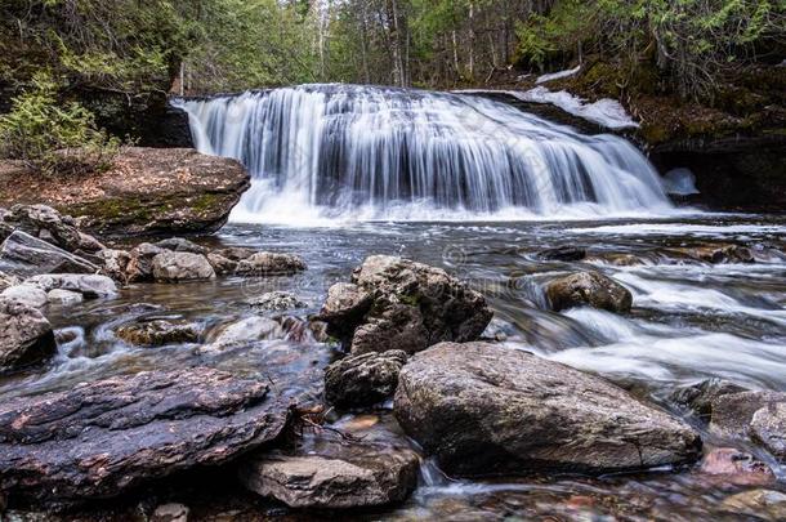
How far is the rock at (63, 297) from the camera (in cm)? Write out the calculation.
Edges: (47, 296), (84, 298)
Actual size ≈ 35.6 cm
Size in the image = √((84 - 47)² + (298 - 296)²) = 37 px
Focal length ≈ 550 px
Depth = focal length × actual size / size in the image = 550 × 35.6 / 37 = 529.2 cm
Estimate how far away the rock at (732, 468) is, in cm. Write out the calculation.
Edges: (701, 459), (775, 477)
Actual size ≈ 34.1 cm
Size in the image = √((775 - 701)² + (477 - 459)²) = 76 px
Depth = focal length × actual size / size in the image = 550 × 34.1 / 76 = 246.8 cm
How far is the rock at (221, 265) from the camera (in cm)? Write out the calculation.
Edges: (206, 255), (235, 269)
Actual size ≈ 39.0 cm
Size in the image = √((235 - 206)² + (269 - 255)²) = 32 px
Depth = focal length × actual size / size in the image = 550 × 39.0 / 32 = 670.3 cm
